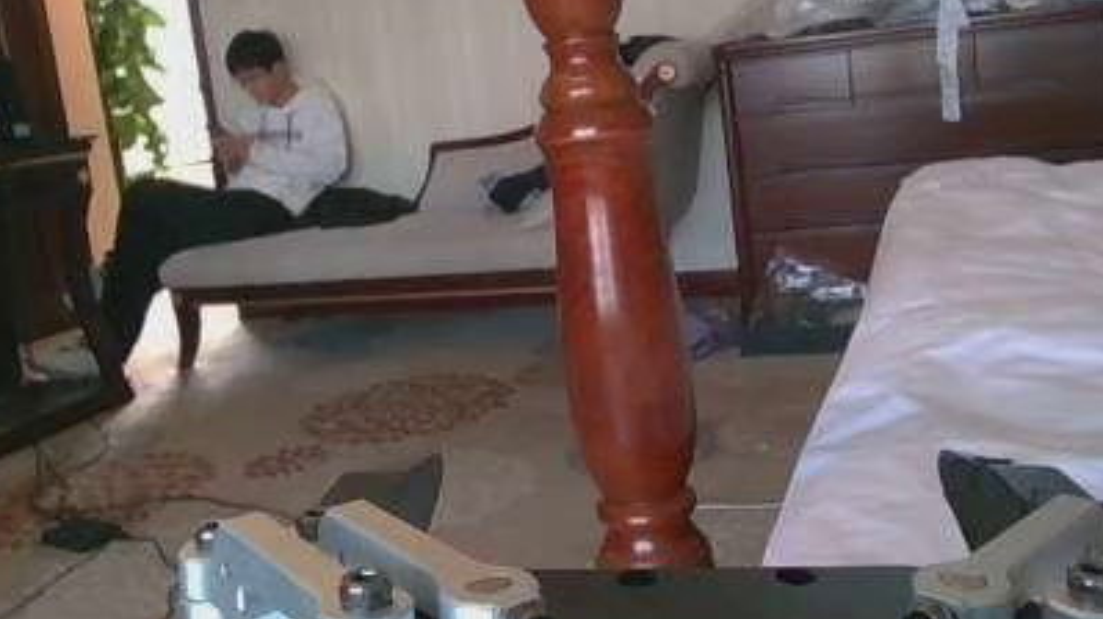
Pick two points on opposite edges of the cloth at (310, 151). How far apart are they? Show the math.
True size ≈ 44.0 cm
Opposite edges: (242, 124), (347, 167)
Apparent size = √((347 − 242)² + (167 − 124)²) = 113 px
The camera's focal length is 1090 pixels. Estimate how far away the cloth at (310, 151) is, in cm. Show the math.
Depth = focal length × true size ÷ apparent size = 1090 × 44.0 ÷ 113 = 424.4 cm
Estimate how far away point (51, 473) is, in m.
2.76
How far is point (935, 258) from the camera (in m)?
1.15
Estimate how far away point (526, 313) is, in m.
3.98
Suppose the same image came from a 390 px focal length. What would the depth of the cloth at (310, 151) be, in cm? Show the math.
Depth = focal length × true size ÷ apparent size = 390 × 44.0 ÷ 113 = 151.9 cm
